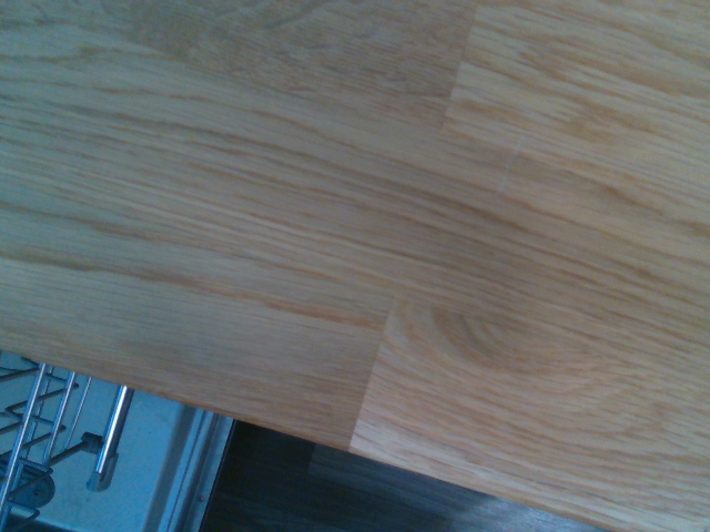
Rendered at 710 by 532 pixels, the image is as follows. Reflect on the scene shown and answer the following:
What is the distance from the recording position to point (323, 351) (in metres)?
0.223

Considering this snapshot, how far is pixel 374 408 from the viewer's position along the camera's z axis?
0.223 metres

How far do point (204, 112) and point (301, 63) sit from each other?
0.117 ft

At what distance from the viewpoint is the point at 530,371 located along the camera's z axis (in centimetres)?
22.4

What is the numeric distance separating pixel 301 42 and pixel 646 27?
0.114 m

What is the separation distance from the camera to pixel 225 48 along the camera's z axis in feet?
0.730

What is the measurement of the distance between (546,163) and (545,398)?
78mm

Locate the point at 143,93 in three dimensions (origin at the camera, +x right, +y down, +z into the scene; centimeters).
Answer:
(-7.0, -5.5, 22.2)

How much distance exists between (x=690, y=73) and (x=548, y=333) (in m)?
0.097

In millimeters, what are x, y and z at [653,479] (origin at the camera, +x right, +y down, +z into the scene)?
(99, 73, 226)

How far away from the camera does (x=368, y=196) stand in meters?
0.222

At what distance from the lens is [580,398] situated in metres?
0.225

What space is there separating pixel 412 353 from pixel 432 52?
100 mm

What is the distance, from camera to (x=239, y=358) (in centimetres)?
22.3

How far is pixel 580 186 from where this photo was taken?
22.3 cm

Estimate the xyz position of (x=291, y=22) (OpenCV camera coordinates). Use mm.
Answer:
(-21, -78, 223)

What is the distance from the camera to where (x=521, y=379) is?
0.224 m

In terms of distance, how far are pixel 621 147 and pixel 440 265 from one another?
0.071 meters
